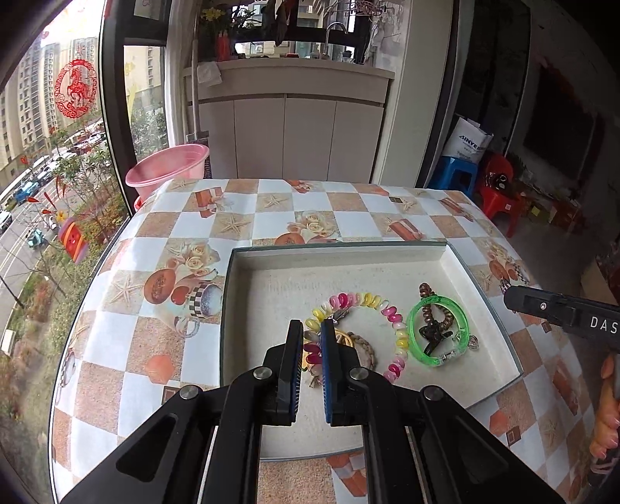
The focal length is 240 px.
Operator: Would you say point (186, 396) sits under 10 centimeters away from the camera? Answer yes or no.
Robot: yes
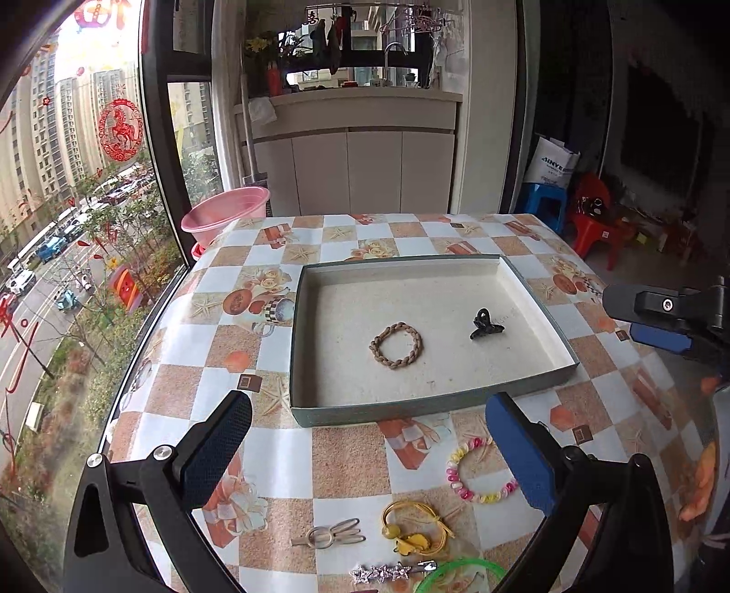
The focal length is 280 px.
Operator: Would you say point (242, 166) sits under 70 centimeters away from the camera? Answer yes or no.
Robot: no
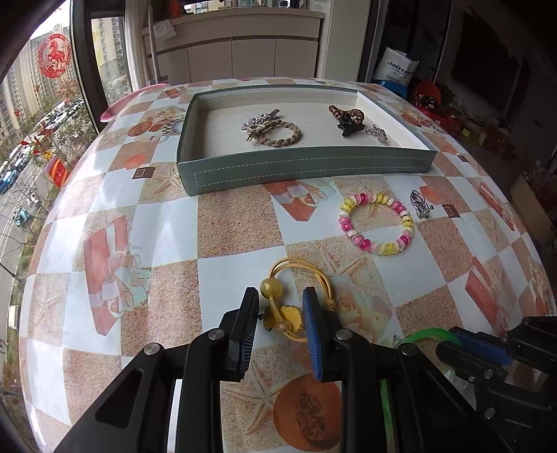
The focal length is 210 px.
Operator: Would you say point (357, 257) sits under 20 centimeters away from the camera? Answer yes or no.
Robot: yes
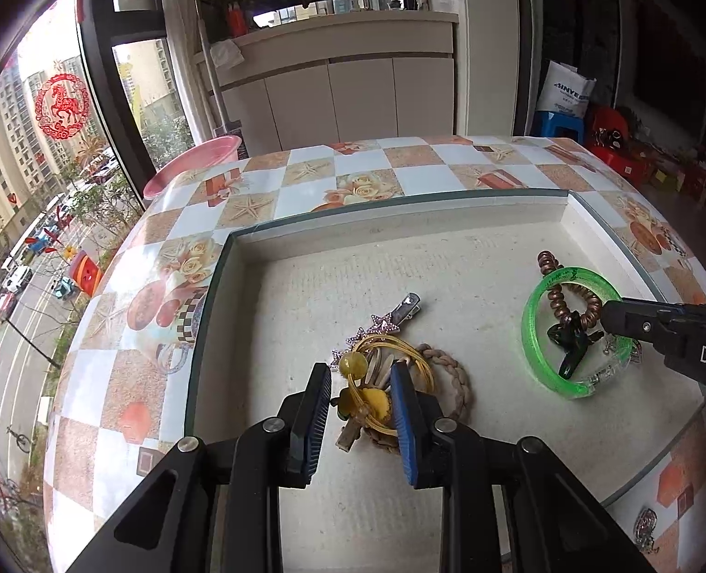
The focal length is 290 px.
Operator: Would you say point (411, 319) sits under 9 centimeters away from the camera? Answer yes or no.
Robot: no
